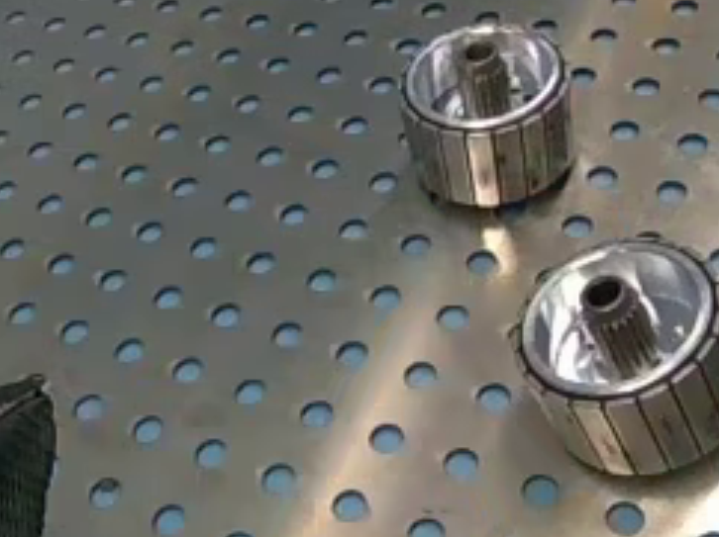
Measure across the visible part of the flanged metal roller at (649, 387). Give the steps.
Actual size: about 4.2 cm
Opposite edges: (582, 252), (688, 465)
Apparent size = sqrt((688 - 582)^2 + (465 - 252)^2) = 238 px
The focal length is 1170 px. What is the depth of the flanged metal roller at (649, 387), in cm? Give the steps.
Depth = focal length * actual size / apparent size = 1170 * 4.2 / 238 = 20.6 cm
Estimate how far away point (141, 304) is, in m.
0.262
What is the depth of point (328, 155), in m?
0.284
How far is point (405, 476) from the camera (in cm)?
21.9
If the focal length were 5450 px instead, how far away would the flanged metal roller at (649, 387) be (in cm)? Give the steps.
Depth = focal length * actual size / apparent size = 5450 * 4.2 / 238 = 96.2 cm
